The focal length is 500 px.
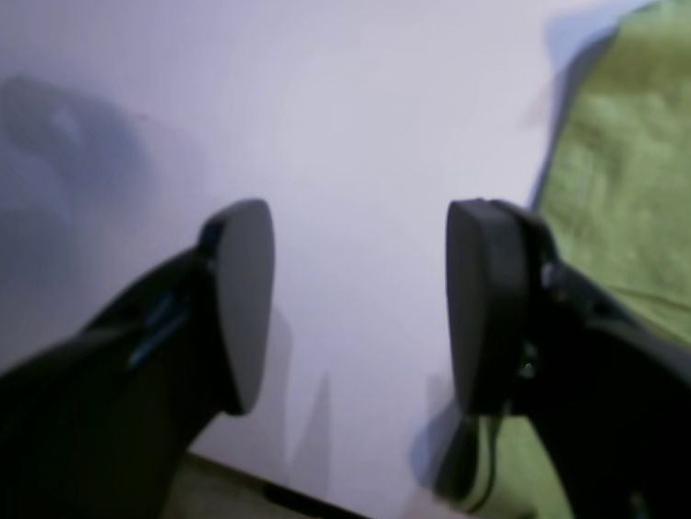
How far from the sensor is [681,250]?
23.3 cm

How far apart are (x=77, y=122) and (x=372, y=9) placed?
0.521 ft

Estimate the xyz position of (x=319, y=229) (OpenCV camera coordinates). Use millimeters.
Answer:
(-12, -14, 243)

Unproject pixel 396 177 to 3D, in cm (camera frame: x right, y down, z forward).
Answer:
(2.5, -4.0, 24.6)

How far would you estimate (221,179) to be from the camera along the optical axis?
0.815 feet

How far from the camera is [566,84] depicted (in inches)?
9.74

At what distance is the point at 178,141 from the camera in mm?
252

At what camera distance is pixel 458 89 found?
0.25m

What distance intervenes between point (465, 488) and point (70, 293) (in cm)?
20.2

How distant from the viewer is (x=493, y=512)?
217 mm

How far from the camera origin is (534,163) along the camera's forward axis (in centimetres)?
24.2

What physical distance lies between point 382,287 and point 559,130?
4.68 inches

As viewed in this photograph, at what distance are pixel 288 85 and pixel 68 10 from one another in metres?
0.12

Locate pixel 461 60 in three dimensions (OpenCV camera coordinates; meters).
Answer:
(0.059, -0.101, 0.252)

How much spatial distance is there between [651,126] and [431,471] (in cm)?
19.9

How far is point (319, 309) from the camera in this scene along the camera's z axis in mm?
238

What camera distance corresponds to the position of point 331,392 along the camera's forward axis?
0.764 feet

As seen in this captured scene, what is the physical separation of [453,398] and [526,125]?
138 millimetres
